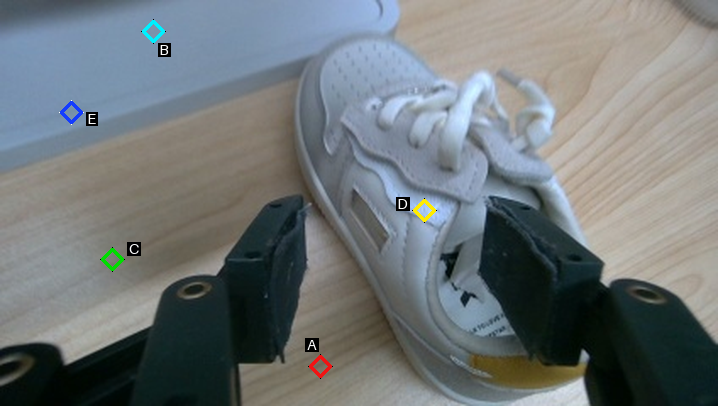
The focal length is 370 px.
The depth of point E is 160 mm.
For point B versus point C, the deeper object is point B.
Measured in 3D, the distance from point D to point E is 160 mm.
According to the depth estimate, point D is 107 mm from the camera.
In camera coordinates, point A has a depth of 145 mm.
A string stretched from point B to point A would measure 177 mm.
